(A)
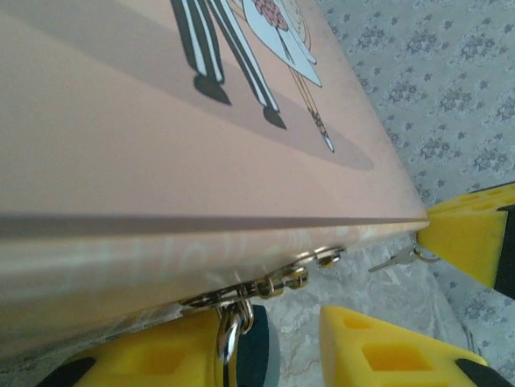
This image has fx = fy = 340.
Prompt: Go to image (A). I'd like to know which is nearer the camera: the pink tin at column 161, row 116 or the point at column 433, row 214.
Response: The pink tin at column 161, row 116

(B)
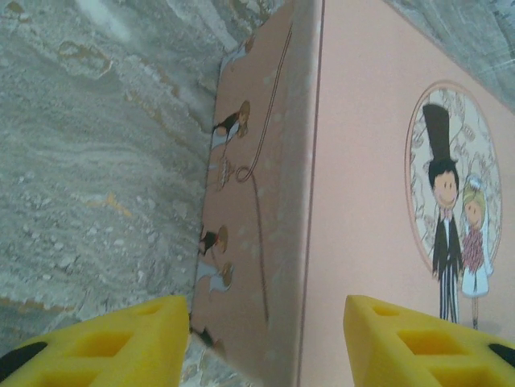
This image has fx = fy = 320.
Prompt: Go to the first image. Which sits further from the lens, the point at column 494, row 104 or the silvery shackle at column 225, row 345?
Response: The point at column 494, row 104

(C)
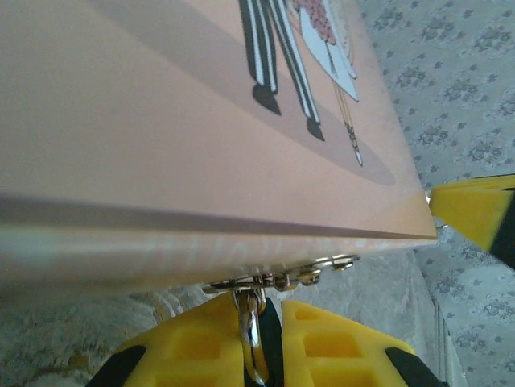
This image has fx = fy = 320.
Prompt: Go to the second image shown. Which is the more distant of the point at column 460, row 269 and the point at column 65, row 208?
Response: The point at column 460, row 269

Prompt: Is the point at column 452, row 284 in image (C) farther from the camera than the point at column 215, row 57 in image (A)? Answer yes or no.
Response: Yes

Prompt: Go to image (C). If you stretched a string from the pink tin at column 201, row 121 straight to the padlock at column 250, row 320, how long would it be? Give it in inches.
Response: Approximately 1.6 inches

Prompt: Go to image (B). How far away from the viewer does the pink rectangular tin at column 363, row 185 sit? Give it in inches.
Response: Approximately 4.9 inches

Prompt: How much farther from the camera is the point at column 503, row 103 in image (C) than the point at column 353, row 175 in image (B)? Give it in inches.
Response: 15.2 inches

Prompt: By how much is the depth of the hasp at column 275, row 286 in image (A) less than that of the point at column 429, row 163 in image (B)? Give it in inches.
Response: 3.1 inches

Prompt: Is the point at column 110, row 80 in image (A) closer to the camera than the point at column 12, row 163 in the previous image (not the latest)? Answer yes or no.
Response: Yes

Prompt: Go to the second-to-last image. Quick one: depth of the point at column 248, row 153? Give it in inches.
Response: Approximately 5.6 inches

